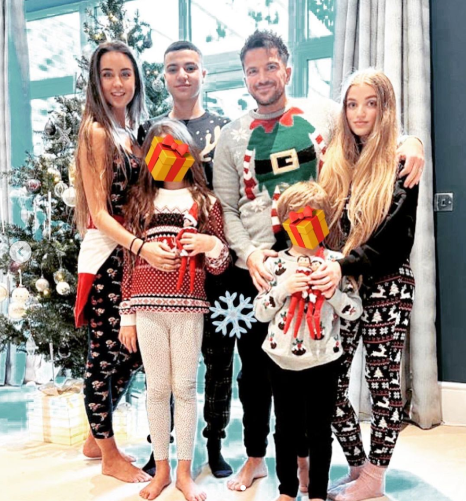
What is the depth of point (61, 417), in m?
2.744
